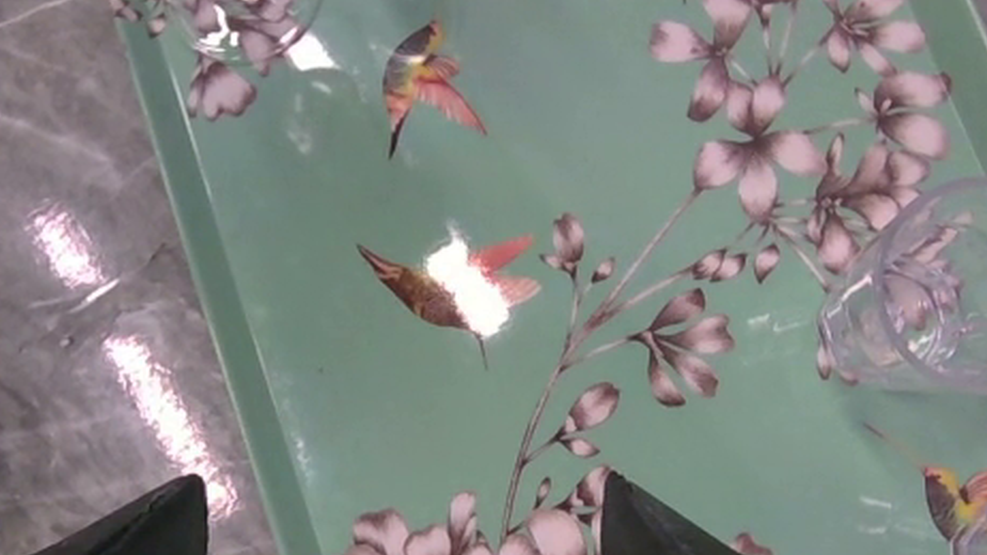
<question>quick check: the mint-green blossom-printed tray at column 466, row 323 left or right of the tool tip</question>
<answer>Right.</answer>
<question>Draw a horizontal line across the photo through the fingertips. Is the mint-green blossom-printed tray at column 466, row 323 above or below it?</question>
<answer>Above.</answer>
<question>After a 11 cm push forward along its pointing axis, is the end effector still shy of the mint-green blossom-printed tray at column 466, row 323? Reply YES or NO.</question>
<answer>YES.</answer>
